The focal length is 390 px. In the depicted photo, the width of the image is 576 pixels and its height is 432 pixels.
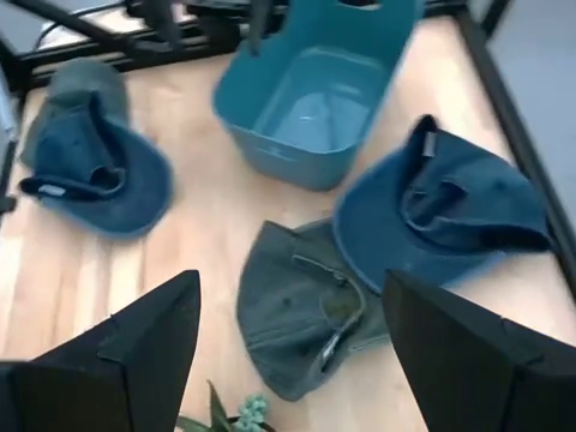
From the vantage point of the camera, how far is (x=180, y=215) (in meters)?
0.528

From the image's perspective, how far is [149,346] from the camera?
0.066 m

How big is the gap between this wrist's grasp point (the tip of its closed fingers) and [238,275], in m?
0.386

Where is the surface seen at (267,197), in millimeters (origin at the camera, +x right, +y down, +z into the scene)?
(-30, -25, 531)

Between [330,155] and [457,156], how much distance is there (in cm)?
19.0

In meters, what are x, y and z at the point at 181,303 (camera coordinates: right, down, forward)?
(-0.024, 0.019, 0.083)

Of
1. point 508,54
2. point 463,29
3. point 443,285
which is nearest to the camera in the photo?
point 443,285

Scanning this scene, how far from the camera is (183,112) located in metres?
0.608

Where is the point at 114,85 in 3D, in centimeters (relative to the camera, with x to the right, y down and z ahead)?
(-28.5, -21.4, 61.0)

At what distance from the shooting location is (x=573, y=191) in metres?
1.405

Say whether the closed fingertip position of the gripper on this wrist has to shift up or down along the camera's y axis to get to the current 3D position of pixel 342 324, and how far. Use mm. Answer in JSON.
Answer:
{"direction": "down", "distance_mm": 99}

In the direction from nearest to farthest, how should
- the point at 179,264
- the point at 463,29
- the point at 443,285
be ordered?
the point at 443,285
the point at 179,264
the point at 463,29

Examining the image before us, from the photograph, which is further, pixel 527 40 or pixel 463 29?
pixel 527 40

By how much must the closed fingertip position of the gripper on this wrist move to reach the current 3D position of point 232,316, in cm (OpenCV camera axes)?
(-6.8, 10.2, 35.5)

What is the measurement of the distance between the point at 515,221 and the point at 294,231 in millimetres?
241

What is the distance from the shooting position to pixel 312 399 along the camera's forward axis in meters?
0.421

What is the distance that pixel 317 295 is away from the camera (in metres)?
0.454

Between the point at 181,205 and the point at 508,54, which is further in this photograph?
the point at 508,54

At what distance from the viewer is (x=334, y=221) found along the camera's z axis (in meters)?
0.464

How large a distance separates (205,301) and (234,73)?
28.8 centimetres

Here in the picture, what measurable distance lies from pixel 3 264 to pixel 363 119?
1.827 feet

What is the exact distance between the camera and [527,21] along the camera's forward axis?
1772mm

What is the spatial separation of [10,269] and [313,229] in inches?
16.89

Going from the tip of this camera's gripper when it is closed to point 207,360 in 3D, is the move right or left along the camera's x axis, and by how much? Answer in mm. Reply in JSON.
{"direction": "left", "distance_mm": 95}

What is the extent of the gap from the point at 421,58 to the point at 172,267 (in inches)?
19.11

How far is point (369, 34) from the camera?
57.2 centimetres
